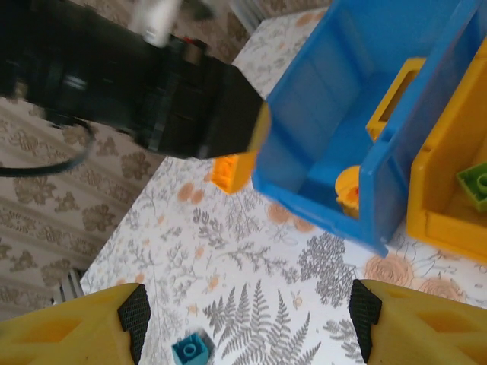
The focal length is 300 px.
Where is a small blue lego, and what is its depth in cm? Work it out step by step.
Position in the image: (190, 351)
Edges: (172, 349), (208, 349)
Size in pixels = 208 - 172 = 36 px
True size: about 4.0 cm
Distance from the camera = focal length * true size / size in pixels = 300 * 4.0 / 36 = 33.3 cm
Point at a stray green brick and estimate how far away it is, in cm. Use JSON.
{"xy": [472, 179], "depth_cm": 24.4}
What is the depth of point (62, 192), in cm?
59.9
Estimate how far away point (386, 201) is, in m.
0.23
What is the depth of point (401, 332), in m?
0.07
